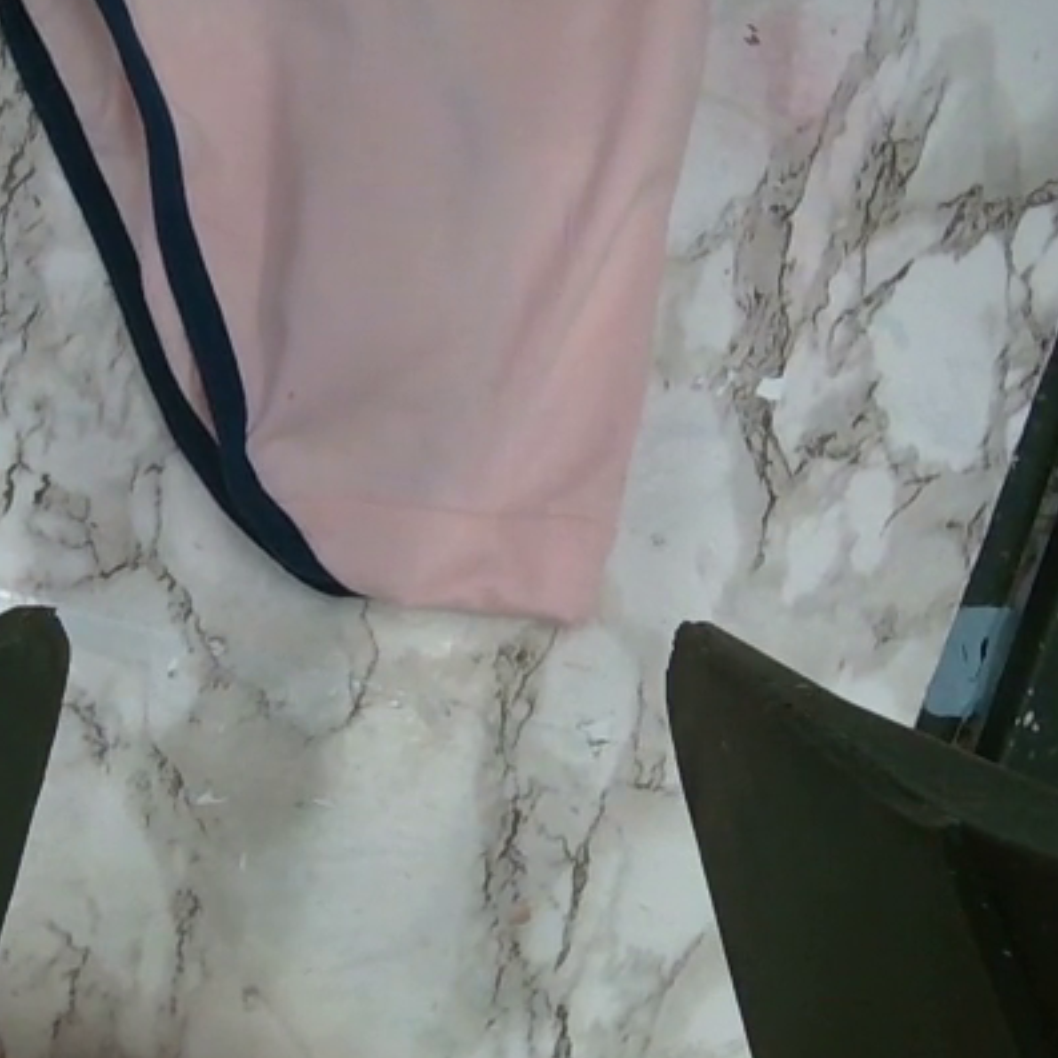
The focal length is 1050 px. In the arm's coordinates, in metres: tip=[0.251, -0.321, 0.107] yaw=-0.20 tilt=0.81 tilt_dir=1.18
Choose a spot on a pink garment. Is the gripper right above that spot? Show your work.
Pink garment: pixel (425, 73)
Going straight down, the gripper lands at: (298, 571)
Gap right in the picture: about 0.029 m
Gap up in the picture: about 0.109 m
Picture right, in the arm's axes = (cos(yaw), sin(yaw)) = (cos(-0.20), sin(-0.20)) = (0.980, -0.199)
Picture up, in the arm's axes = (-sin(yaw), cos(yaw)) = (0.199, 0.980)
Move = gap right * picture right + gap up * picture up = 0.029 * (0.980, -0.199) + 0.109 * (0.199, 0.980) = (0.050, 0.101) m
New position = tip + move = (0.251, -0.321) + (0.050, 0.101) = (0.301, -0.220) m
Distance to move = sqrt(0.050^2 + 0.101^2) = 0.113 m
Lined up (within 0.02 m)? 0.113 >= 0.02, so no
